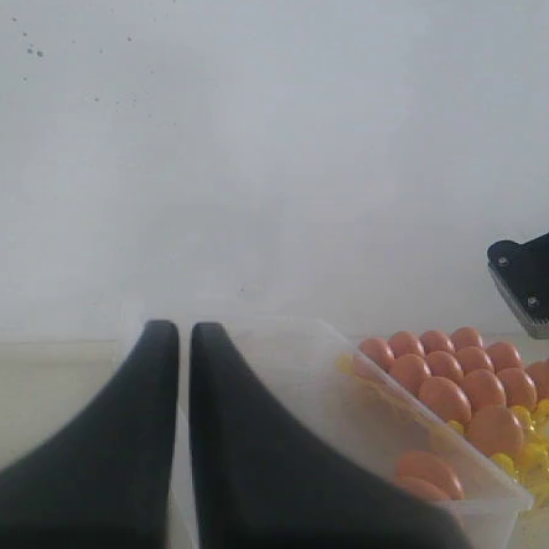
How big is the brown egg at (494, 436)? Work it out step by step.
Physical span ≈ 3.4 cm
Endpoints: (494, 453), (496, 407)
Span in pixels = √((496 − 494)² + (453 − 407)²) = 46 px
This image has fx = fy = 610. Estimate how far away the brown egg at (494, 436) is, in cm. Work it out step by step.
Distance from the camera = focal length × physical span / span in pixels = 610 × 3.4 / 46 = 45.1 cm
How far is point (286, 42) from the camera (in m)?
0.627
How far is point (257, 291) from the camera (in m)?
0.710
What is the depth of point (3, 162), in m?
0.597
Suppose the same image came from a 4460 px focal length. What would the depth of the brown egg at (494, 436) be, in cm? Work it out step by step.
Distance from the camera = focal length × physical span / span in pixels = 4460 × 3.4 / 46 = 329.7 cm
